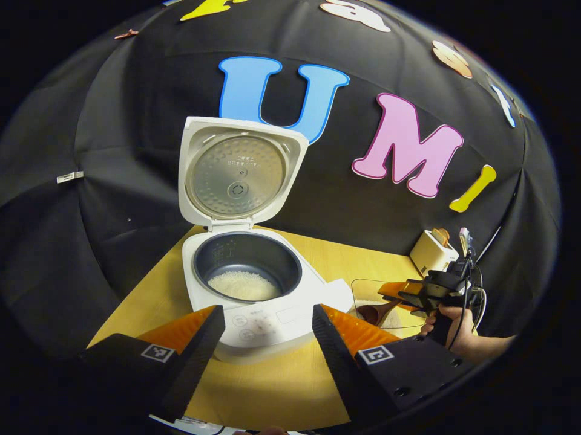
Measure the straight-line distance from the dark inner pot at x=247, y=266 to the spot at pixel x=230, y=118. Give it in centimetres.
43.9 cm
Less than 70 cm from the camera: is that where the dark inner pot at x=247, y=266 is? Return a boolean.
true
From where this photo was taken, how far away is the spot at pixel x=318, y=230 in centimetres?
70.2 cm
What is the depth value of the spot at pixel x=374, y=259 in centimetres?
71.5 cm
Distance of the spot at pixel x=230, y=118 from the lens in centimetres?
43.2 cm
